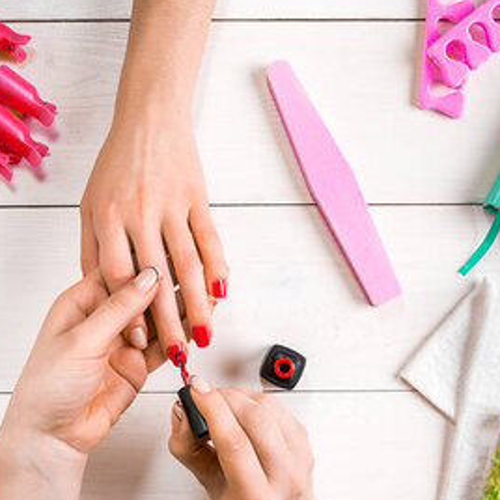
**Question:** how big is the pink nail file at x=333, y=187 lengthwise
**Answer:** Around 6.9 in, longest side.

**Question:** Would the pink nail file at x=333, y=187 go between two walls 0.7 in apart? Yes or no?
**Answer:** no

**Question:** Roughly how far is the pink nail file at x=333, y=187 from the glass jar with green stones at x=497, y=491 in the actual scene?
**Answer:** They're about 8.9 in apart.

